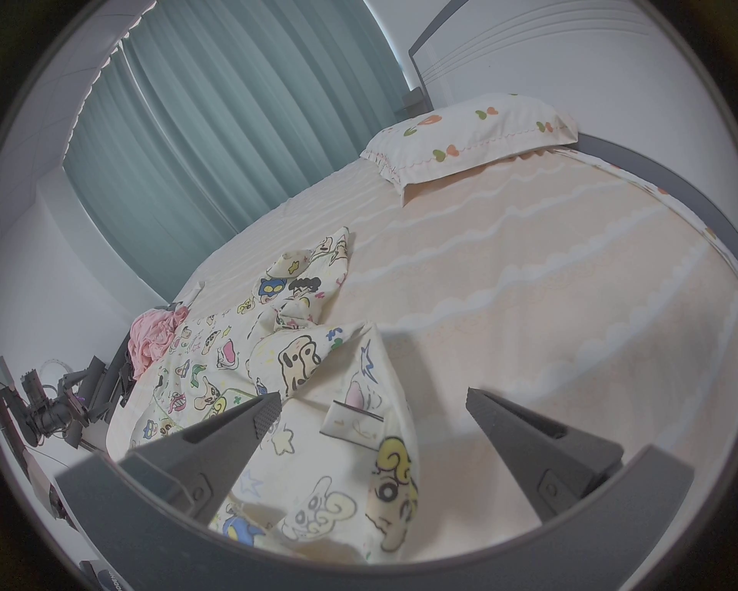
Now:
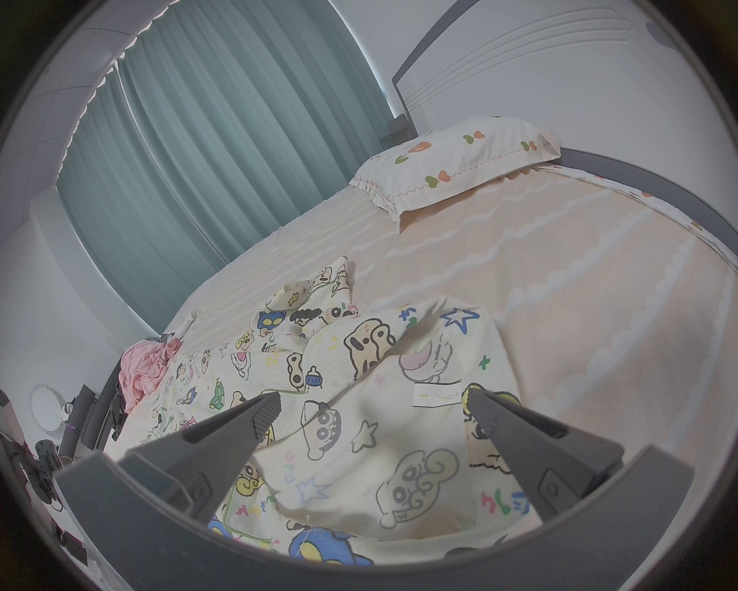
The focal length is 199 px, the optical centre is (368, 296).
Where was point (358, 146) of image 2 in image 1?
[372, 118]
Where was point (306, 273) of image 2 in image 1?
[309, 243]
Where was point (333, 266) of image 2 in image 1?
[334, 236]
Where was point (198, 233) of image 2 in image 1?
[207, 205]
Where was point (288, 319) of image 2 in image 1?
[288, 287]
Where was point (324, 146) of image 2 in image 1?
[336, 117]
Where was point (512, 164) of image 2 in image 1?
[526, 144]
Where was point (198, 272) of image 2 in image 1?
[207, 243]
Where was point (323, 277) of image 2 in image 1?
[323, 247]
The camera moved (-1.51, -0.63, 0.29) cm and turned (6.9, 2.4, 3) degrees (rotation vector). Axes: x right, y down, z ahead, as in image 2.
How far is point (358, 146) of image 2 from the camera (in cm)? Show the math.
Same point in image 1: (372, 118)
Lens distortion: too large to triangulate
Estimated depth ≈ 121.1 cm
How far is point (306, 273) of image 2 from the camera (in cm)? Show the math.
Same point in image 1: (309, 243)
Lens distortion: small
Corrected for the turn = (309, 243) rotated by (-6.9, -2.4, -3) degrees = (299, 271)
Parallax in x = 299 − 306 = -7 px, too small to triangulate
Estimated depth ≈ 36.5 cm
